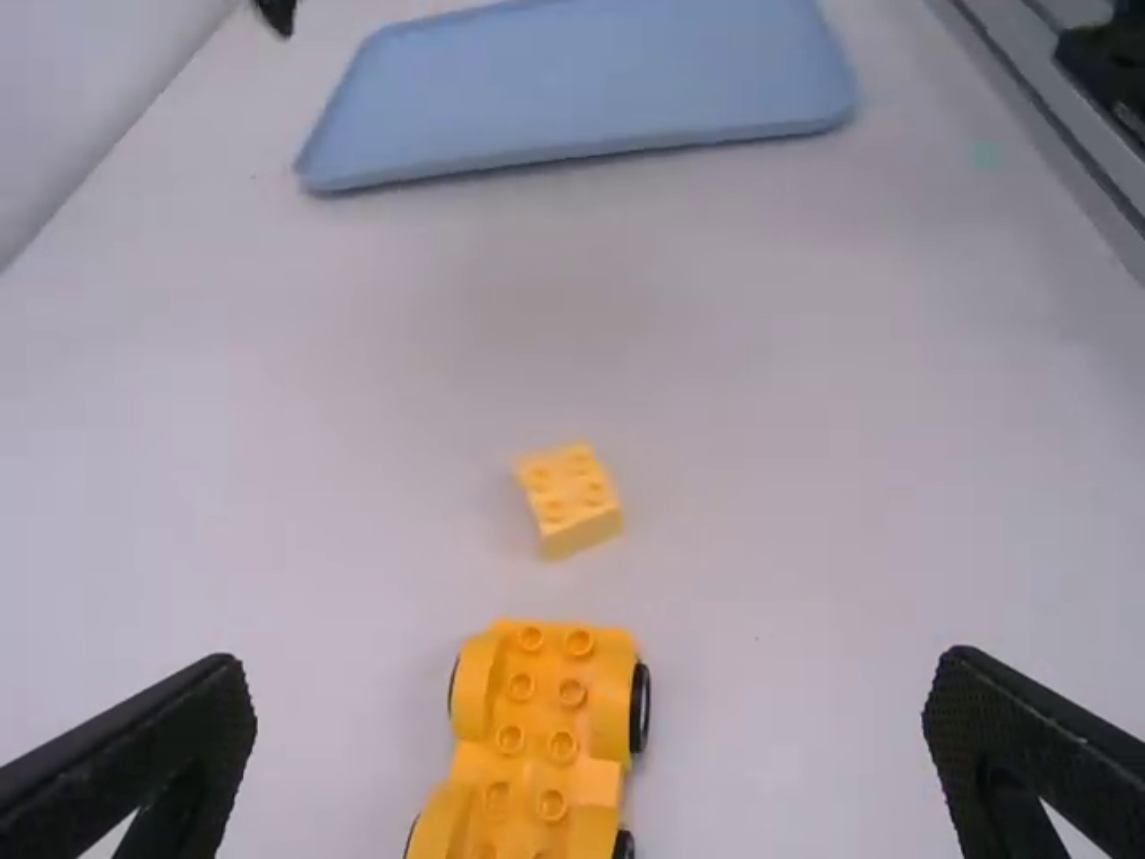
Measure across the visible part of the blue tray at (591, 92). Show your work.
True span ≈ 38.6 cm
Edges: (324, 110), (839, 46)
Span in the image = √((839 - 324)² + (110 - 46)²) = 519 px
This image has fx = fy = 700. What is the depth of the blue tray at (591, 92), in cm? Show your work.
Distance from the camera = focal length × true span / span in the image = 700 × 38.6 / 519 = 52.1 cm
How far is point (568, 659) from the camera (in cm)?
22.3
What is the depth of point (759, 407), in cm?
30.7
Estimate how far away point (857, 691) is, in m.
0.226
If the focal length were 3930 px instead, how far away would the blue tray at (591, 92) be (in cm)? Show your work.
Distance from the camera = focal length × true span / span in the image = 3930 × 38.6 / 519 = 292.3 cm
